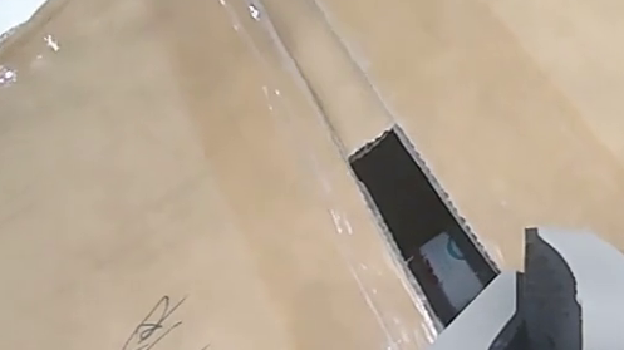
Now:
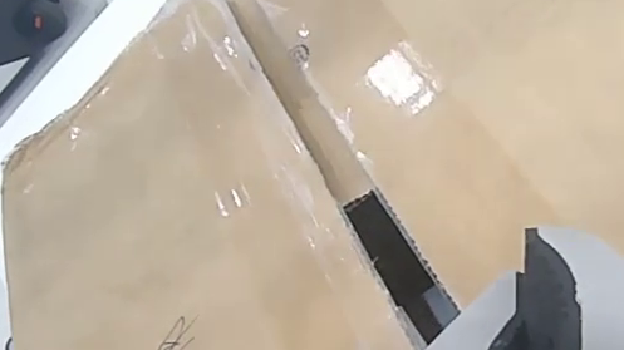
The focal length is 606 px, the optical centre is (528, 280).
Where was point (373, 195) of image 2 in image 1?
[392, 133]
